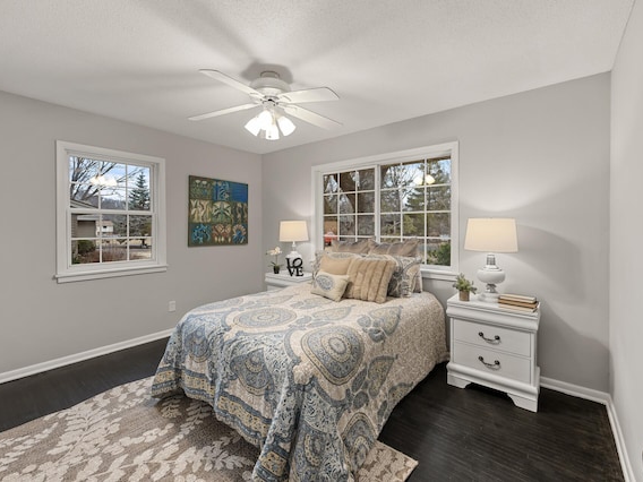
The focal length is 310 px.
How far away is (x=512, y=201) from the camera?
8.66 feet

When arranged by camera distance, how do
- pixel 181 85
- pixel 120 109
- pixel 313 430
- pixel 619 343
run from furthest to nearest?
pixel 120 109 → pixel 181 85 → pixel 619 343 → pixel 313 430

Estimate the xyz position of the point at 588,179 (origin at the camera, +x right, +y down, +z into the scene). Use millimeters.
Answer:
(2055, -475, 2294)

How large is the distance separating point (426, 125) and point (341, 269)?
175 cm

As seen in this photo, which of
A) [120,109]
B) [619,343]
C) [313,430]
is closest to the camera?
[313,430]

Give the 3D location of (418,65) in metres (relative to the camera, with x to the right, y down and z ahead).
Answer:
(0.70, -1.27, 2.19)

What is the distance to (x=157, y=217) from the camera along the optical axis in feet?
12.3

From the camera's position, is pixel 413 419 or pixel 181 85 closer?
pixel 413 419

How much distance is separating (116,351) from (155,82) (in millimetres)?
2745

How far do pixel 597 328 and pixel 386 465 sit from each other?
1.94 meters

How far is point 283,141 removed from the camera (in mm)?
4191

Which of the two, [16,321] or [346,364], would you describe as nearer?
[346,364]

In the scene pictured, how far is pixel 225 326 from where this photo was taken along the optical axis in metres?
2.01

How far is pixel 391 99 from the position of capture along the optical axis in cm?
277

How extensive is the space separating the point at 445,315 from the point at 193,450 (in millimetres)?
2347

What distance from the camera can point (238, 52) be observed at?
205cm

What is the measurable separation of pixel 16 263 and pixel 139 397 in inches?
67.2

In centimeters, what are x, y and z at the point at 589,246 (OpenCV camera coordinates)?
(207, 4, 230)

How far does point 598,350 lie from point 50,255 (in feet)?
15.7

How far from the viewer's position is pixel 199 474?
5.42 ft

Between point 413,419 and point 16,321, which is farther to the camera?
point 16,321

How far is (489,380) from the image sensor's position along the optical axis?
7.66 ft

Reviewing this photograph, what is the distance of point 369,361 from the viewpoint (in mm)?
1885
